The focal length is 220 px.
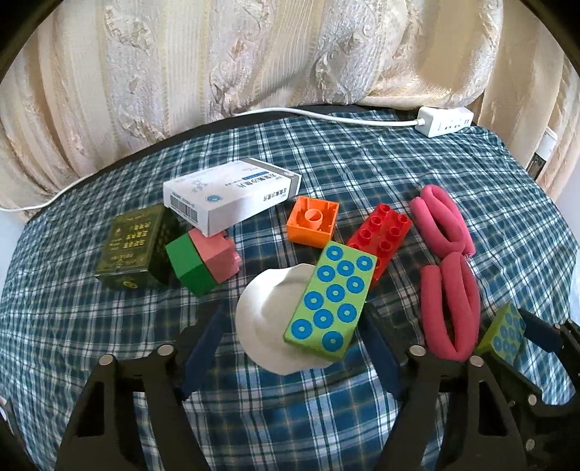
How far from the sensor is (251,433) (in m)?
0.095

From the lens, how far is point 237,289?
15.1 cm

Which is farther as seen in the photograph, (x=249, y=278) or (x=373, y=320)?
(x=249, y=278)

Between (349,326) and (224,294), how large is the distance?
91mm

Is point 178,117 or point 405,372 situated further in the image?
point 178,117

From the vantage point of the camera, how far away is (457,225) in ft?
0.486

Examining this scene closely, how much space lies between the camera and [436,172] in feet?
0.706

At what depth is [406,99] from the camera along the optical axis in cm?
26.6

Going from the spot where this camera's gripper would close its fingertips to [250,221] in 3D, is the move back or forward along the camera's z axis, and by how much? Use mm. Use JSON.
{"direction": "forward", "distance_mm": 57}

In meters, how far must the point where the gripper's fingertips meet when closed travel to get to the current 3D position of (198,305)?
0.067

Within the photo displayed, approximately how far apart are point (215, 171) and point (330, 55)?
22.6 cm

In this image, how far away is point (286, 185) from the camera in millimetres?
178

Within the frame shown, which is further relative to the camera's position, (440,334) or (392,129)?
(392,129)

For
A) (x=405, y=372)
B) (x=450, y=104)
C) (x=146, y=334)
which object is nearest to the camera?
(x=405, y=372)

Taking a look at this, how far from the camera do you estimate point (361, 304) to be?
0.336 ft

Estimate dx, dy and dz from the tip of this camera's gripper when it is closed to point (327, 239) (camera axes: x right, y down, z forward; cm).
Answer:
(2.6, -3.9, 2.1)

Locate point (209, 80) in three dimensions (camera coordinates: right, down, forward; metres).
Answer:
(-0.119, -0.242, 0.245)

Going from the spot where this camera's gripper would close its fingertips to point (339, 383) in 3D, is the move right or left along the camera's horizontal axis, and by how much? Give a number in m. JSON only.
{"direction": "right", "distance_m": 0.028}

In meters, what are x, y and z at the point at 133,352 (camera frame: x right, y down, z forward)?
(-0.116, 0.079, 0.122)

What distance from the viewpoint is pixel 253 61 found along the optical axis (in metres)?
0.237

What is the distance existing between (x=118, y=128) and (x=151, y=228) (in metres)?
0.280

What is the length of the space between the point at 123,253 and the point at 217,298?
8.5 centimetres

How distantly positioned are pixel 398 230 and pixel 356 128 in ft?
0.677

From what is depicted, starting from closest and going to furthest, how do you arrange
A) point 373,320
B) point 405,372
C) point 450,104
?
point 405,372 → point 373,320 → point 450,104

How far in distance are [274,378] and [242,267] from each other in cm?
8.2

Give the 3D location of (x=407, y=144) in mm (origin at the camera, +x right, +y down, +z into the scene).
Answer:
(159, -138, 253)

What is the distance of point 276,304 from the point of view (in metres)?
0.119
